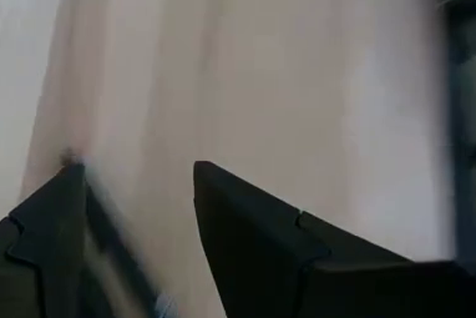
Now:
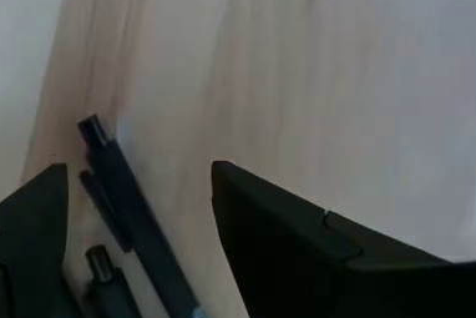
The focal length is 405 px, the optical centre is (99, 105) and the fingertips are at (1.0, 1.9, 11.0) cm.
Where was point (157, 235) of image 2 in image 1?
[121, 237]
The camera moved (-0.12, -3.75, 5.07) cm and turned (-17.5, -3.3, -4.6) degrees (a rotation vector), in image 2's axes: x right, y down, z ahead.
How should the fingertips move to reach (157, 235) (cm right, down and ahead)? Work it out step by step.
Same point in image 1: (121, 237)
Lens distortion: small
Without the rotation = (121, 237) rotated by (17.5, 3.3, 4.6) degrees = (138, 111)
Disparity in y = 111 - 235 = -124 px
Pixels from centre = 111 - 105 = 6 px
Depth = (focal length × move down - pixels from centre × move ahead) / disparity = (405 × (-3.75) - 6 × 5.07) / (-124) = (-1518.75 - 30.42) / (-124) = -1549.17 / (-124) = 12.5 cm
Right of the camera = (x - centre x) × depth / focal length = (157 - 99) × 12.5 / 405 = 1.8 cm
Down from the camera = (y - centre y) × depth / focal length = (235 - 105) × 12.5 / 405 = 4.0 cm
From the fingertips = (right, down, depth) - fingertips = (1.8, 4.0, 12.5) - (1.0, 1.9, 11.0) = (0.8, 2.1, 1.5) cm
Between the fingers? no
